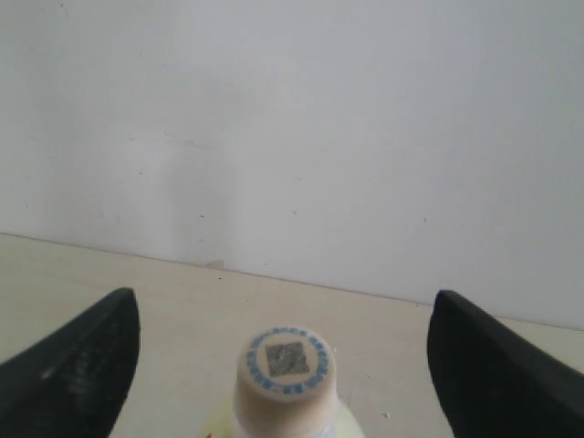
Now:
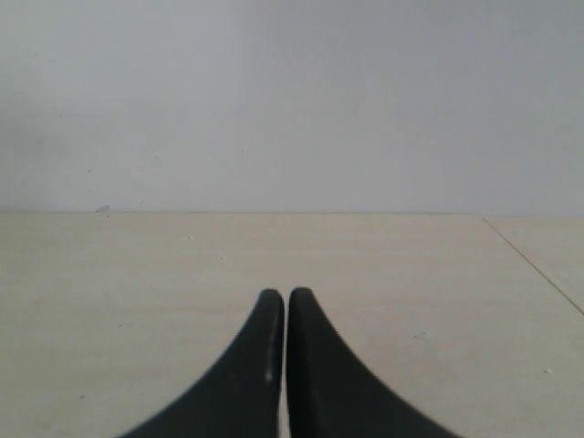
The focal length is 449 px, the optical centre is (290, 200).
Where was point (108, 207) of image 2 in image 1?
[222, 264]
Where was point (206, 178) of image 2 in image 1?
[362, 249]
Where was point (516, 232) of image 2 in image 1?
out of view
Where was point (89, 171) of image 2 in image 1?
[203, 218]
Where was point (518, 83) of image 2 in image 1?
out of view
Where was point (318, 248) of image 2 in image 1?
hidden
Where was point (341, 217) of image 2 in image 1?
[570, 341]
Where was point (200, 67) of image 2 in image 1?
[384, 94]
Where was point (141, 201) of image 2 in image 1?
[266, 263]
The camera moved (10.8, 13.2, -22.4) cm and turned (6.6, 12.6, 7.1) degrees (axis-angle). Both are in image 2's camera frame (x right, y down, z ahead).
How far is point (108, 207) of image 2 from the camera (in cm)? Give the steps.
Match in image 1: (222, 264)
Lens distortion: small
With the camera's turn undone = (222, 264) rotated by (-6.6, -12.6, -7.1) degrees = (126, 339)
Disparity in y = 339 − 207 = 132 px
Pixels from centre = 339 − 200 = 139 px
Depth = (focal length × move down − pixels from centre × move ahead) ÷ disparity = (449 × 13.2 − 139 × (-22.4)) ÷ 132 = (5926.8 − (-3113.6)) ÷ 132 = 9040.4 ÷ 132 = 68.5 cm
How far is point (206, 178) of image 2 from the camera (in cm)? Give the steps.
Match in image 1: (362, 249)
Lens distortion: small
With the camera's turn undone = (362, 249) rotated by (-6.6, -12.6, -7.1) degrees = (272, 298)
Disparity in y = 298 − 178 = 120 px
Pixels from centre = 298 − 200 = 98 px
Depth = (focal length × move down − pixels from centre × move ahead) ÷ disparity = (449 × 13.2 − 98 × (-22.4)) ÷ 120 = (5926.8 − (-2195.2)) ÷ 120 = 8122 ÷ 120 = 67.7 cm
